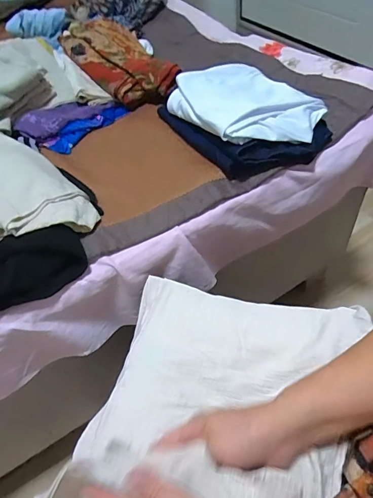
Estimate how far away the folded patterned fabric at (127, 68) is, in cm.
81.8
